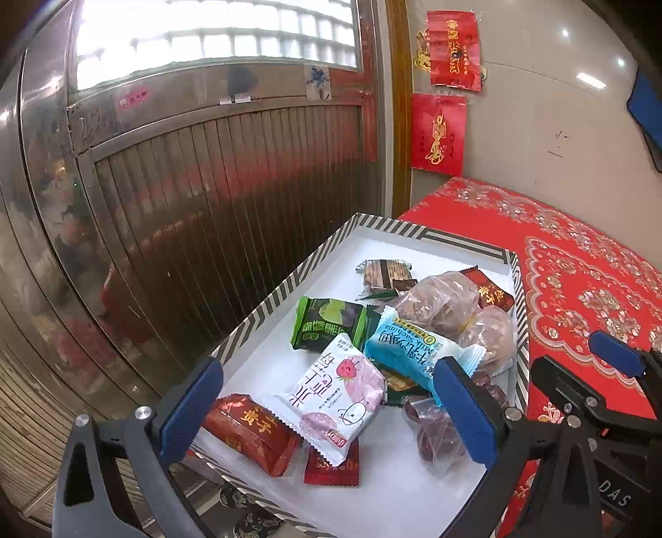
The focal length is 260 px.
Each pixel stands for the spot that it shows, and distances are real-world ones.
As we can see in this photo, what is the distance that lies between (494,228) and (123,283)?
2.002 feet

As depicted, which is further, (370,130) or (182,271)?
(370,130)

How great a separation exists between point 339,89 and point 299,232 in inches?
13.95

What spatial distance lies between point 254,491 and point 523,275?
376 mm

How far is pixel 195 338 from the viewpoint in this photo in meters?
0.420

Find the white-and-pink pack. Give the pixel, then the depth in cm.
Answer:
[335,397], 14.9 cm

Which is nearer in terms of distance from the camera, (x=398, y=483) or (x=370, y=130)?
(x=398, y=483)

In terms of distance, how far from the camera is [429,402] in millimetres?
139

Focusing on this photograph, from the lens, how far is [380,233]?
336mm

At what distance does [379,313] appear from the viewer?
0.728ft

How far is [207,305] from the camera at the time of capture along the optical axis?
0.424 m

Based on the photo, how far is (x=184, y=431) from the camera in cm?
6.4

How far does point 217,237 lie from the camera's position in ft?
1.299

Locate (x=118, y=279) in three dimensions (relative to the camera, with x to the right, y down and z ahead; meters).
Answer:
(-0.296, -0.007, 0.272)

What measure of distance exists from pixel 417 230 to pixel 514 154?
0.554 meters

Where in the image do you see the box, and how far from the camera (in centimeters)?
(289, 285), 24.0 centimeters

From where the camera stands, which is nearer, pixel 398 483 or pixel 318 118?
pixel 398 483

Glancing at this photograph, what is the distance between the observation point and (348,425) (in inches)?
5.32

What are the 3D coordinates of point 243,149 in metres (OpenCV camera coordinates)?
(-0.141, -0.226, 0.365)
